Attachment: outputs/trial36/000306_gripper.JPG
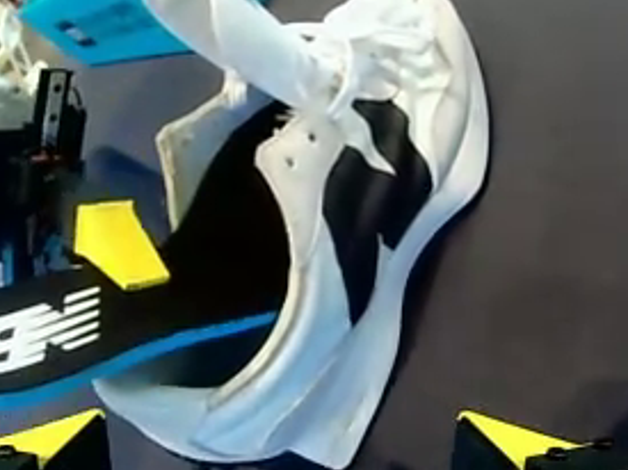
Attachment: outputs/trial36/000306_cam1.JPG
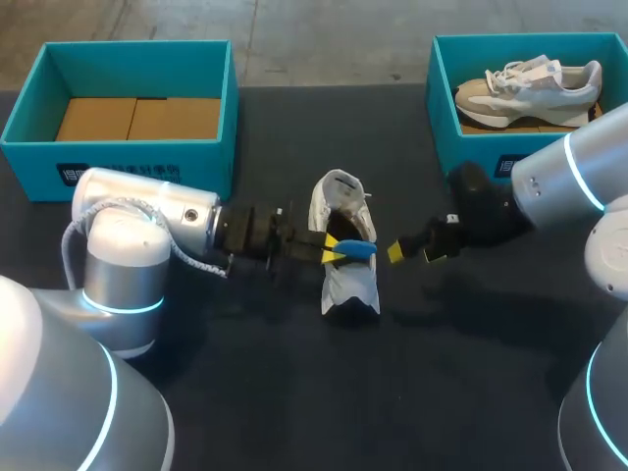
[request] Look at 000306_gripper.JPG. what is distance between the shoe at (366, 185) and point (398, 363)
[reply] 9.2 cm
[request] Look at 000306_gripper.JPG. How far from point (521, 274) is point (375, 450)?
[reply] 10.9 cm
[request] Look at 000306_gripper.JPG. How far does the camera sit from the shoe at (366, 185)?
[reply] 19.4 cm
